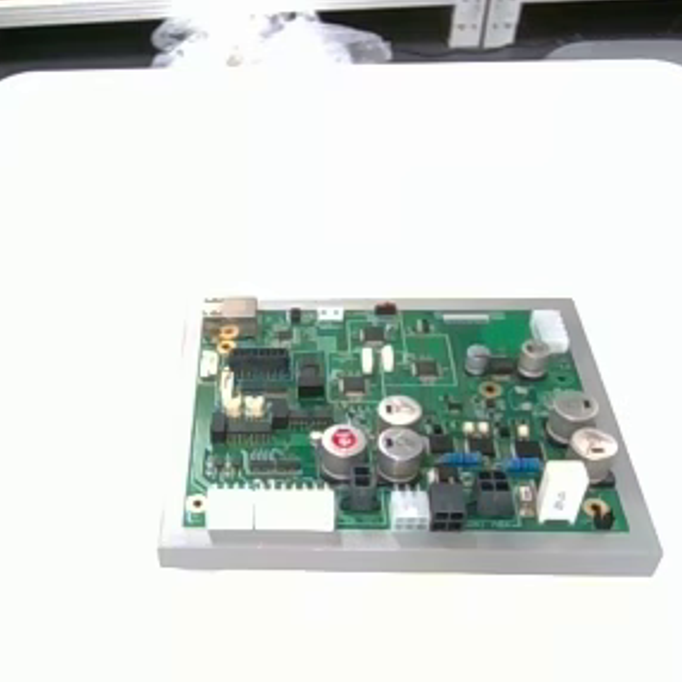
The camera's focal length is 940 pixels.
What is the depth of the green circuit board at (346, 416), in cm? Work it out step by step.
True size: about 16.1 cm
Endpoints: (193, 414), (548, 420)
Apparent size = sqrt((548 - 193)^2 + (420 - 414)^2) = 355 px
Distance = focal length * true size / apparent size = 940 * 16.1 / 355 = 42.6 cm
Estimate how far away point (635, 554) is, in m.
0.36
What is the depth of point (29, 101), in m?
1.01
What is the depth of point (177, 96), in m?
1.00
